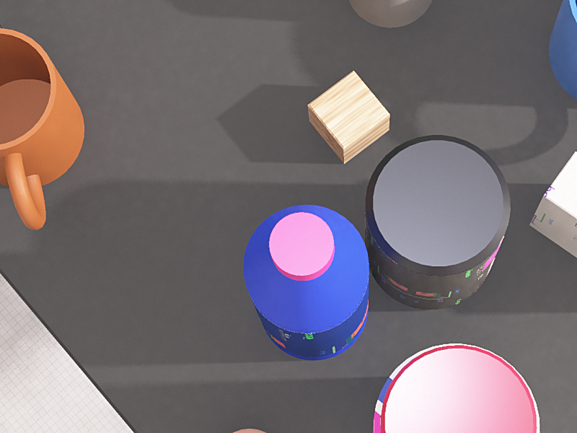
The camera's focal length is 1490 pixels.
Estimate the distance between the camera and the cube at pixel (348, 117). I need it in inches. Just the number. 33.3
Give me the range from the camera to the can at pixel (434, 221). I need it in inches. Just the number. 29.6
Which sits closer to the camera, the mug at pixel (22, 112) or point (252, 286), in this frame? point (252, 286)
